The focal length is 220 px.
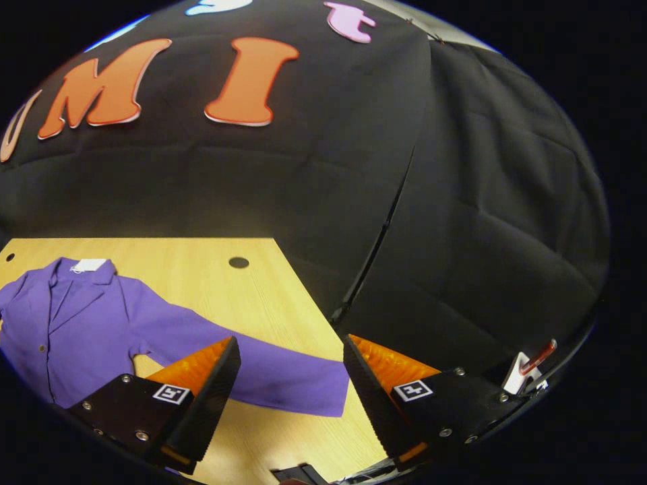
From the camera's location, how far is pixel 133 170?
1.141 ft

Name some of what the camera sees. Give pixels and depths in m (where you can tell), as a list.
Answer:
- white label (88,266)
- purple button-front garment (77,324)
- wooden table (205,269): 0.461 m

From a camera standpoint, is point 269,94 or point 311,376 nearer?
point 311,376

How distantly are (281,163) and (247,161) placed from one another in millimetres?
89

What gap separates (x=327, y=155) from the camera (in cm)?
55.8

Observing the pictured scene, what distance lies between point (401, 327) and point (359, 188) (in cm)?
58.6

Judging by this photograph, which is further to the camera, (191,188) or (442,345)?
(442,345)

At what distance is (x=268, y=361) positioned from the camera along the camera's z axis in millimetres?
282

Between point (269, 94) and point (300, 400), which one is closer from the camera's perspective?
point (300, 400)

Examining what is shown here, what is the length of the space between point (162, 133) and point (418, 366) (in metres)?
0.592

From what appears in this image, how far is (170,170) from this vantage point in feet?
1.324

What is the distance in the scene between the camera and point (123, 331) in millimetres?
202

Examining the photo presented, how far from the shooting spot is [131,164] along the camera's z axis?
333mm

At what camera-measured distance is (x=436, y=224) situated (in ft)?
1.984

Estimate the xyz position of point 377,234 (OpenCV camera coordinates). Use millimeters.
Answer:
(193, -34, 760)

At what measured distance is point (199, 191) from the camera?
483 mm

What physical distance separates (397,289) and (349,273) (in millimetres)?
203

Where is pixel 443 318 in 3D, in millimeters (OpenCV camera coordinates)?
(408, 275, 599)
